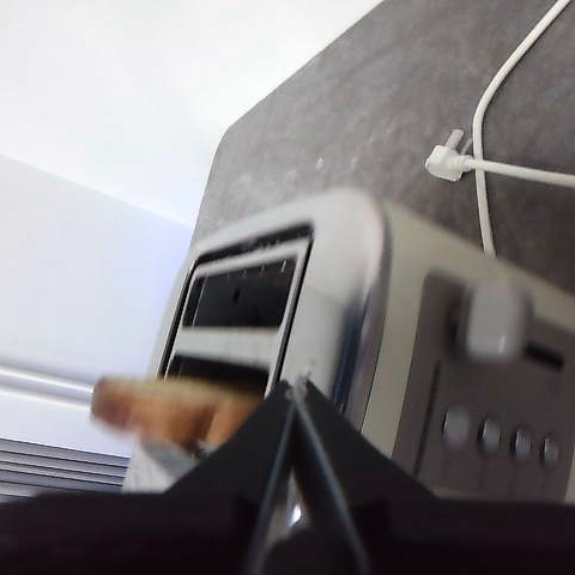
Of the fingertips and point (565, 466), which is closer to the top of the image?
The fingertips are closer to the top edge than point (565, 466).

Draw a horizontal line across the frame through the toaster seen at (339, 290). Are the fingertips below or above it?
The fingertips appear below the toaster seen at (339, 290) in the frame.

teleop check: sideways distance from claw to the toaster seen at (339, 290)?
About 0.014 m right.

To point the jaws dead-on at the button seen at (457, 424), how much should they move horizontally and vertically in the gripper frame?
Shift it 0.063 m right and 0.062 m down.

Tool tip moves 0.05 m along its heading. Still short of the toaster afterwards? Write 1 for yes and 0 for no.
1

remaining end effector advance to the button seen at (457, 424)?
Around 0.072 m to go.

